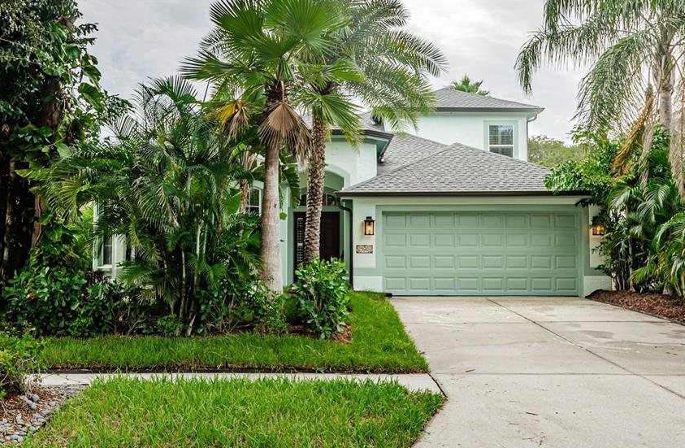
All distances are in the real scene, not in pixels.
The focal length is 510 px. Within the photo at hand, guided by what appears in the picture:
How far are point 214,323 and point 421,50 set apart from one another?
7.33m

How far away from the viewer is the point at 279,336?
689 cm

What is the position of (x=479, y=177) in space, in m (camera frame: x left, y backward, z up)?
(-3.53, -13.54, 1.21)

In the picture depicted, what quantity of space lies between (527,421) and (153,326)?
4.97m

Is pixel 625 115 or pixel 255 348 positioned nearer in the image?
pixel 255 348

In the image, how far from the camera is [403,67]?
1070 cm

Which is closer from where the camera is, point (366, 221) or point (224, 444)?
point (224, 444)

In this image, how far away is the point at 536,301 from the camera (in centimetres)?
1192

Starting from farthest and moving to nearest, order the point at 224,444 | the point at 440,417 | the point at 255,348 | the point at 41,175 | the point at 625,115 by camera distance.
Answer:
the point at 625,115, the point at 41,175, the point at 255,348, the point at 440,417, the point at 224,444

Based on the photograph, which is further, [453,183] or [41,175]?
[453,183]

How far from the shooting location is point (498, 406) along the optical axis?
4577 millimetres

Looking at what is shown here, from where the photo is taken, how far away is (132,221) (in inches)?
260

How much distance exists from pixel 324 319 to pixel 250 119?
3425 mm

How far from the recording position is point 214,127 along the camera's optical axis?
757 cm

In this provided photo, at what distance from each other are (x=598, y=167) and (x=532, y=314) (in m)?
4.19

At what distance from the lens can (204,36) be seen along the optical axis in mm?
9009

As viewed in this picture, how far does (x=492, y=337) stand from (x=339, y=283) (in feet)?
7.87

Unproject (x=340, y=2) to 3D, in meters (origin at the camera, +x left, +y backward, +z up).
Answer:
(0.04, -9.54, 4.12)

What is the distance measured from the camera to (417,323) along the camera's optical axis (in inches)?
351

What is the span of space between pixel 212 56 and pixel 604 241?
9.75 m

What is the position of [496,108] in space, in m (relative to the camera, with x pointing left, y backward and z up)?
(-5.58, -18.92, 4.19)

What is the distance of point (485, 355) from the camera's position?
257 inches

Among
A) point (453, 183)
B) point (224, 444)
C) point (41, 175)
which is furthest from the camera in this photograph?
point (453, 183)
